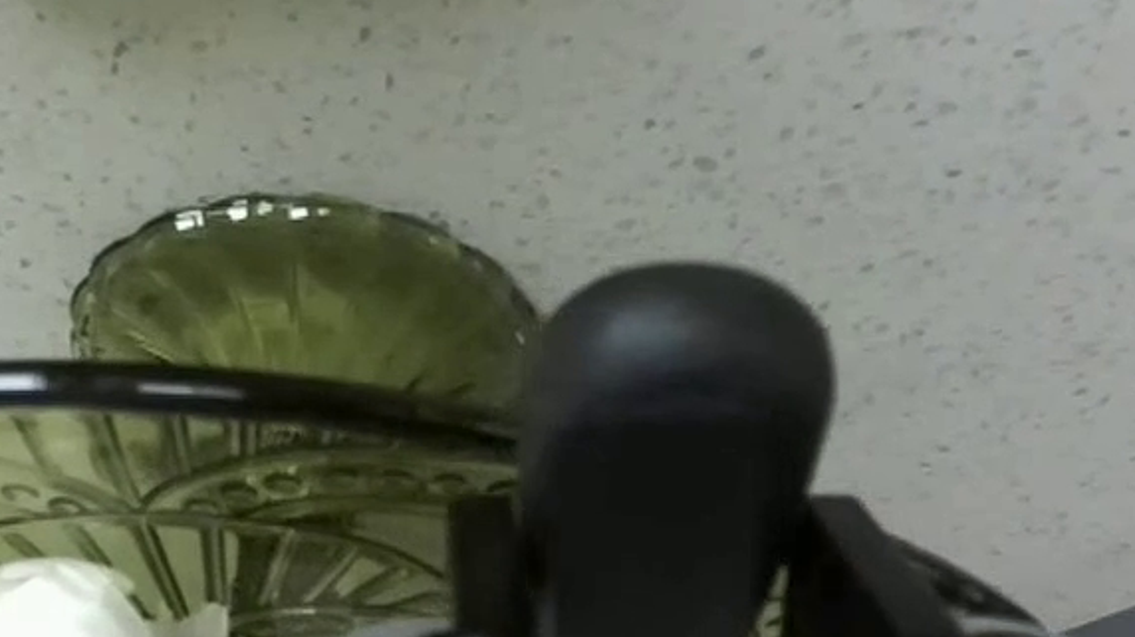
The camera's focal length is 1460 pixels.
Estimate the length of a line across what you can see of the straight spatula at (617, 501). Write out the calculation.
Real size ~ 2.9 cm
Opposite edges: (519, 471), (781, 553)
Apparent size = sqrt((781 - 519)**2 + (553 - 471)**2) = 275 px
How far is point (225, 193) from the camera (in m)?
0.312
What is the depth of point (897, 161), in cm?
29.4
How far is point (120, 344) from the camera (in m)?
0.345
